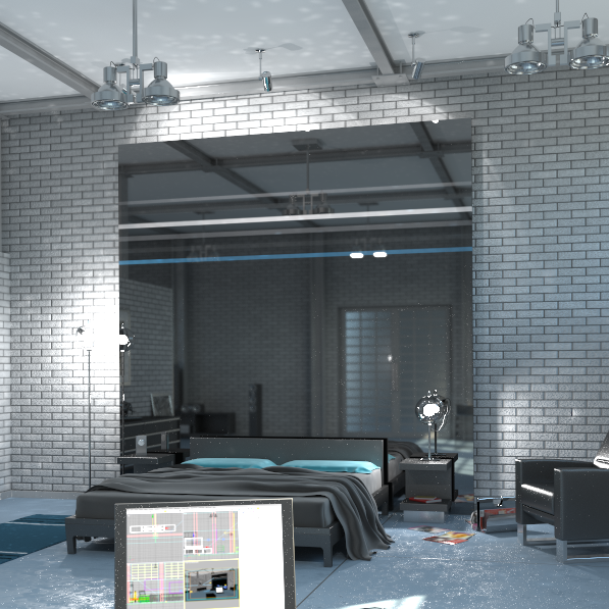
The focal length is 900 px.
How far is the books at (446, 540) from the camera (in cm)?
680.3
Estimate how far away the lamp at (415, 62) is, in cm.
736.3
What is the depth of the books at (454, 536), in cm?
696.9
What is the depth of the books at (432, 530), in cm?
725.8
